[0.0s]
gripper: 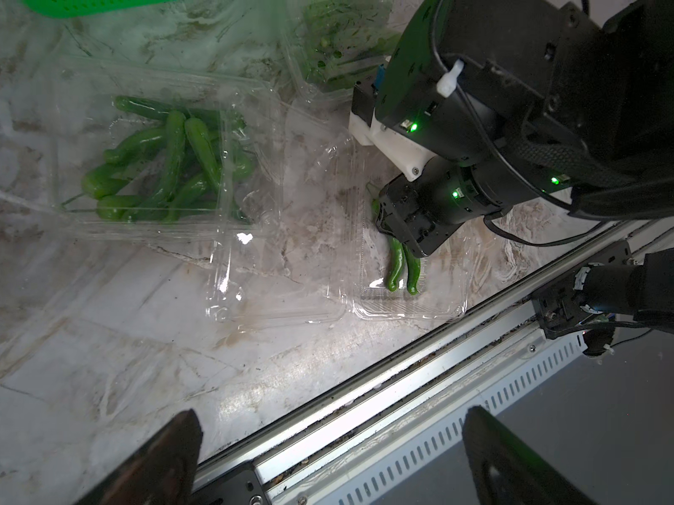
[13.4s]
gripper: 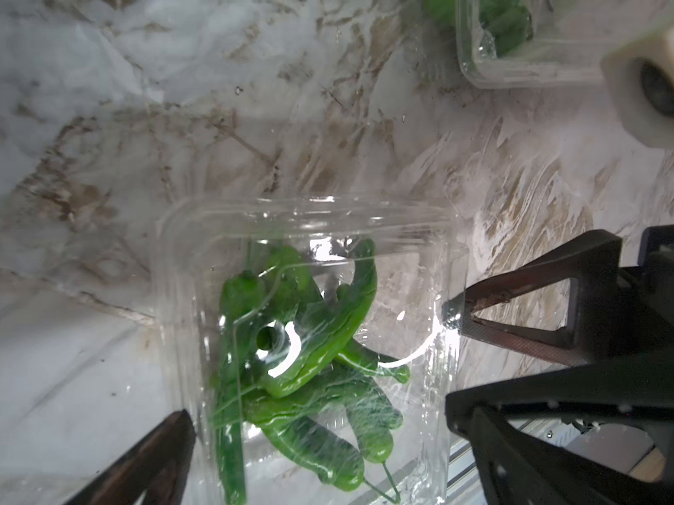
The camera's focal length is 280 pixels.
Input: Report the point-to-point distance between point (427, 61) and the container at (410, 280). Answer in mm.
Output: 140 mm.
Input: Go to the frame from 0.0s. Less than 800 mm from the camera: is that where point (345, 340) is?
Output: Yep.
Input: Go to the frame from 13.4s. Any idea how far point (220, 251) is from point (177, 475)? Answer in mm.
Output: 94 mm.
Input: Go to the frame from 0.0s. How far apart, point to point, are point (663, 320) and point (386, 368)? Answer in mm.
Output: 314 mm.
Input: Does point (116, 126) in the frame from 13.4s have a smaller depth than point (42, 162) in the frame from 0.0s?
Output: Yep.
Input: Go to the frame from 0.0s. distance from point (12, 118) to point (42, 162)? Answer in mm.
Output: 41 mm.
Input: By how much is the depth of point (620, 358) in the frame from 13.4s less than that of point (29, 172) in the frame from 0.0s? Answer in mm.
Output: 177 mm.
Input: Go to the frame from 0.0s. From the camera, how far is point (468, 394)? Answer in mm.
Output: 368 mm.
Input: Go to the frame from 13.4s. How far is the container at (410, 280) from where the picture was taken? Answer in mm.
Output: 213 mm.
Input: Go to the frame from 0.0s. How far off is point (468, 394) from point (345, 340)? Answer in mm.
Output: 184 mm.
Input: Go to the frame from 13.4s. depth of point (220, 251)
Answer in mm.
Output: 150 mm.
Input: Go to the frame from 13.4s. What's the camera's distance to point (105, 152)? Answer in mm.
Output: 124 mm.
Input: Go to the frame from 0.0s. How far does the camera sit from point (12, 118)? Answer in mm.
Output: 253 mm.
